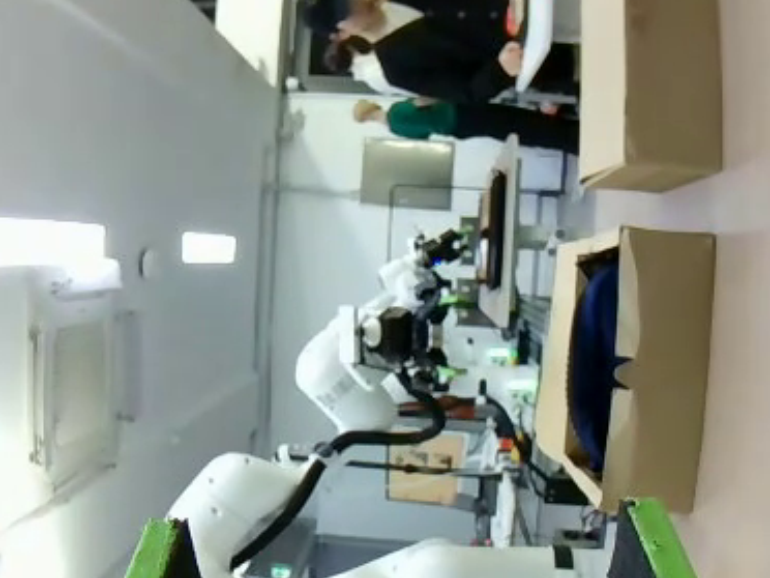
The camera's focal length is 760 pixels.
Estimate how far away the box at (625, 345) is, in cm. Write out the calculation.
Actual size ≈ 23.7 cm
Edge pixels: (611, 511), (636, 228)
Size in pixels = √((636 − 611)² + (511 − 228)²) = 284 px
Depth = focal length × actual size ÷ size in pixels = 760 × 23.7 ÷ 284 = 63.4 cm
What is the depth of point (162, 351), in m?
3.75
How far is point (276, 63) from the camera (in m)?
5.18
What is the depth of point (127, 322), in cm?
335.5
